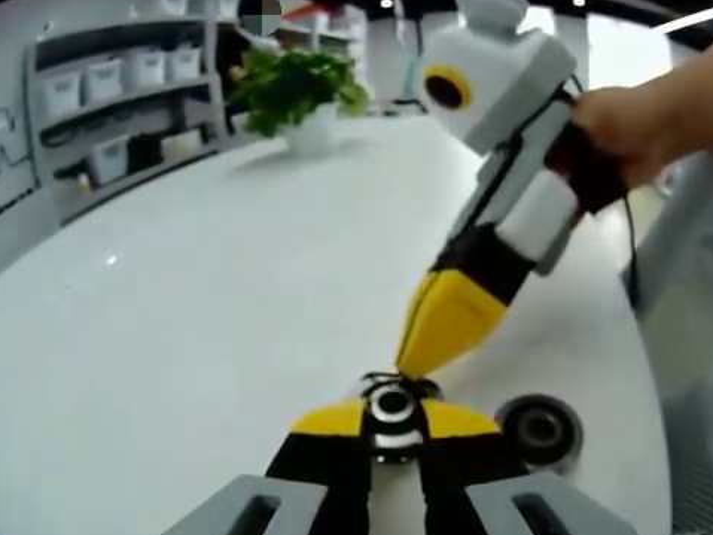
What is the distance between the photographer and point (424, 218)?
338 mm

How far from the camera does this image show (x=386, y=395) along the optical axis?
0.417 ft

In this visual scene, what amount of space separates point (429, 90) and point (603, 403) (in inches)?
7.48

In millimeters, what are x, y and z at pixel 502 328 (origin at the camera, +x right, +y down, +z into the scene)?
(90, 39, 179)

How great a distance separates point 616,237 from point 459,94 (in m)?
0.264

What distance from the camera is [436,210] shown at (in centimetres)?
35.5

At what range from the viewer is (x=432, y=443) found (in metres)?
0.080

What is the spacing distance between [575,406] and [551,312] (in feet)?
0.254

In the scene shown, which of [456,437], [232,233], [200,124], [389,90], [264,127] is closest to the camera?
[456,437]

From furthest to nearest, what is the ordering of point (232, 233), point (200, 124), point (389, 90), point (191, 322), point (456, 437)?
point (389, 90) → point (200, 124) → point (232, 233) → point (191, 322) → point (456, 437)

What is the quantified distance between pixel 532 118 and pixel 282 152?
0.861 m

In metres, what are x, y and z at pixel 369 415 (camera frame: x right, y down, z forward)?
(0.004, 0.059, 0.118)

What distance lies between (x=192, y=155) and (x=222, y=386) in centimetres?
240.7

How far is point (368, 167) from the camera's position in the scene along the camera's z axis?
576mm

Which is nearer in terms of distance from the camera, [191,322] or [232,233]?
[191,322]

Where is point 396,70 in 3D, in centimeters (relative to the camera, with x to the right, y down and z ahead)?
(57.3, -308.9, 427.4)

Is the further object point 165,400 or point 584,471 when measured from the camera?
point 165,400

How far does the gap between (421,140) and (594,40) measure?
4915 millimetres

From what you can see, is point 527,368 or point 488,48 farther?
point 527,368

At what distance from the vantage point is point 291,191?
494 mm

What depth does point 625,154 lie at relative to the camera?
0.113 m

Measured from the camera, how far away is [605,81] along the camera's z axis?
301.3cm

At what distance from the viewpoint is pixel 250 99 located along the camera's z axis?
662 millimetres
